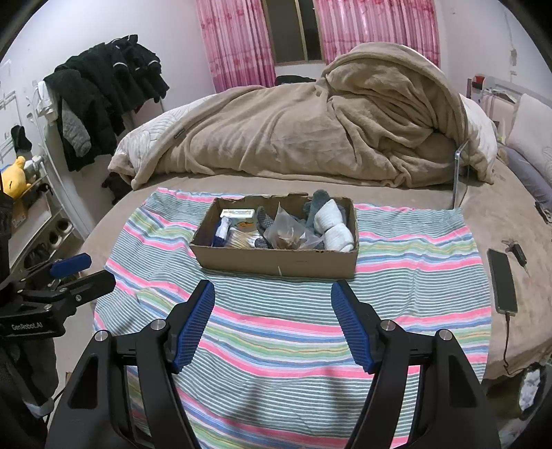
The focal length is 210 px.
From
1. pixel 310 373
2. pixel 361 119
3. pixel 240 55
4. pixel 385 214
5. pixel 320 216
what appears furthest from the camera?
pixel 240 55

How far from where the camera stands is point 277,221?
0.30 meters

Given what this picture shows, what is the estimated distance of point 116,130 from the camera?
1.19m

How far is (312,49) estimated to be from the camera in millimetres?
2028

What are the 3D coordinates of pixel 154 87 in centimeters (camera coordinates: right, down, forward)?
(-101.5, -118.4, 131.7)

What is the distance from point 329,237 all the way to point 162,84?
1963 mm

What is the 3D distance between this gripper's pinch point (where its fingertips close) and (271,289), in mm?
188

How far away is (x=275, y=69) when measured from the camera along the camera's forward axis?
2282mm

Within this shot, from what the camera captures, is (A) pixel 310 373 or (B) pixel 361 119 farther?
(B) pixel 361 119

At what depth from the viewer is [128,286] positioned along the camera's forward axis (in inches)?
13.44

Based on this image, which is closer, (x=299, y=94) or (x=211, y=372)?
(x=211, y=372)

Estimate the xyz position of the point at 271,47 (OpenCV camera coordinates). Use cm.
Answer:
(-2.2, -240.4, 211.9)

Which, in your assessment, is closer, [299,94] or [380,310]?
[380,310]

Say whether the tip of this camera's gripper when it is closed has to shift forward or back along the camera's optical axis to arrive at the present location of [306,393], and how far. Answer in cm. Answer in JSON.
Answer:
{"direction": "forward", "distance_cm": 4.0}

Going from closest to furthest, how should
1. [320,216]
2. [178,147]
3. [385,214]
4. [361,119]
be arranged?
[320,216]
[385,214]
[361,119]
[178,147]

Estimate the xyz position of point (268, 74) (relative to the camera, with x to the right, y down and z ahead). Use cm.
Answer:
(-5.8, -198.8, 226.4)

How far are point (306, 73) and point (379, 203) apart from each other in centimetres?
263.8

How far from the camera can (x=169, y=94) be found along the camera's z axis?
188.9cm

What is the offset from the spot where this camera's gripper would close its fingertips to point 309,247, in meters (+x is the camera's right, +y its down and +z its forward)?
(0.048, -0.008, 0.157)

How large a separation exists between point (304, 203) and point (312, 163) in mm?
230

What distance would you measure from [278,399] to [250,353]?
3.27 inches

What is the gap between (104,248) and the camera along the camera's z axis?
483 millimetres

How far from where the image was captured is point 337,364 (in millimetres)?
195

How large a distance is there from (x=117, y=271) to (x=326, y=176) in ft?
1.91

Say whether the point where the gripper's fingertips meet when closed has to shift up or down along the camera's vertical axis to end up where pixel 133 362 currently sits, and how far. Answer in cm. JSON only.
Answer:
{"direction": "down", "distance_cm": 1.9}

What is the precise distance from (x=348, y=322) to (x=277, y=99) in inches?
30.00

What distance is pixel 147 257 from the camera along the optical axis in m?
0.41
